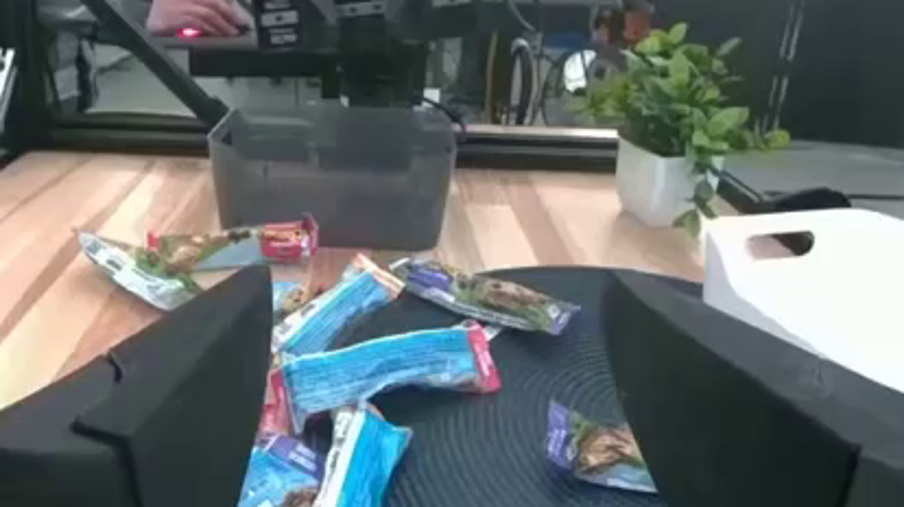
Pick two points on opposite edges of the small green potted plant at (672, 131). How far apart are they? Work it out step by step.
Physical size ≈ 13.4 cm
Opposite edges: (619, 183), (733, 74)
Apparent size = √((733 − 619)² + (183 − 74)²) = 158 px
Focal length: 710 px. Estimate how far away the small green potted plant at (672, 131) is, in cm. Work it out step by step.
Distance from the camera = focal length × physical size / apparent size = 710 × 13.4 / 158 = 60.2 cm
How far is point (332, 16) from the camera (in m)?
0.542
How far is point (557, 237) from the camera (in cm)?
60.5
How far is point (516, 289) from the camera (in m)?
0.461
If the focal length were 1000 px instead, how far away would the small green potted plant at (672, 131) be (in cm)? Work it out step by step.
Distance from the camera = focal length × physical size / apparent size = 1000 × 13.4 / 158 = 84.8 cm
